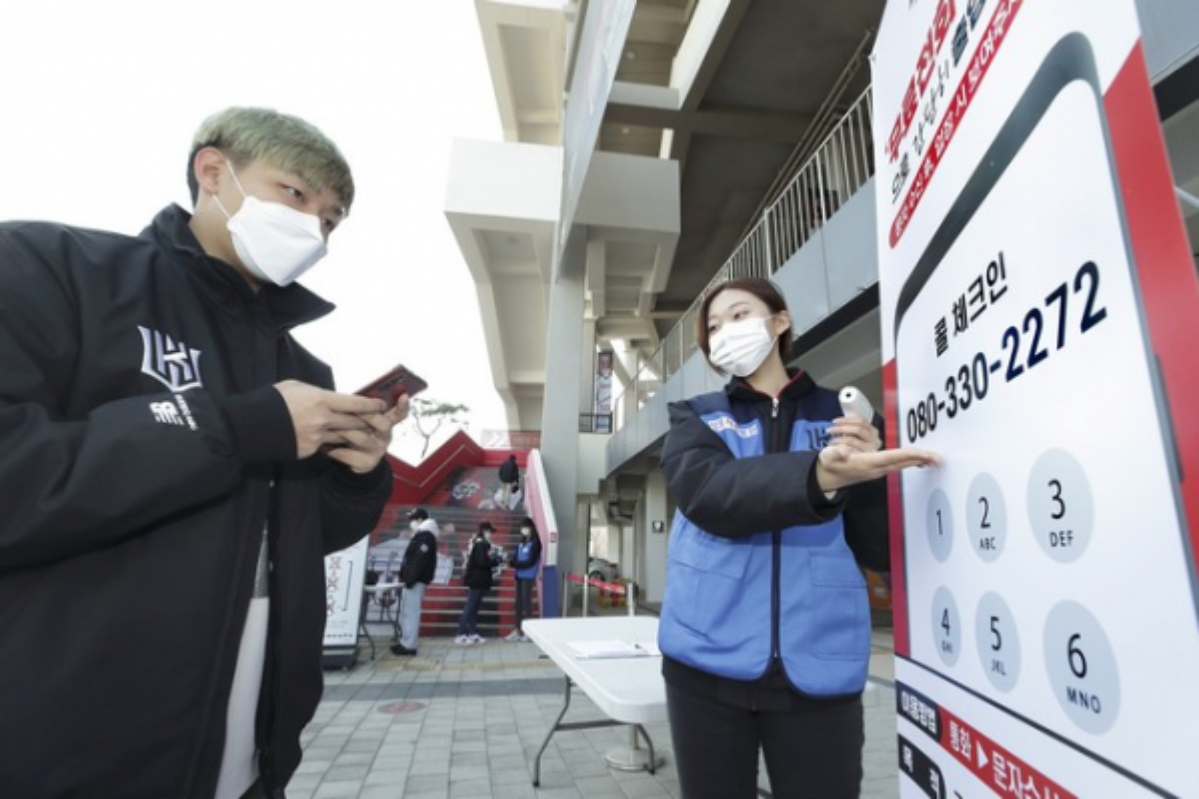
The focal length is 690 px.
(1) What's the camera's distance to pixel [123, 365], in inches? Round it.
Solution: 27 inches
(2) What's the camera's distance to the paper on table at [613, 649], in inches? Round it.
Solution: 73 inches
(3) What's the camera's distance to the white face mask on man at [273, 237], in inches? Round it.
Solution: 34 inches
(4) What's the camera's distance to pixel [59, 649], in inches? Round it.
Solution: 24 inches
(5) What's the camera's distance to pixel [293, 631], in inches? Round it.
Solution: 32 inches
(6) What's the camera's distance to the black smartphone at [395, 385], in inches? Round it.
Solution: 35 inches
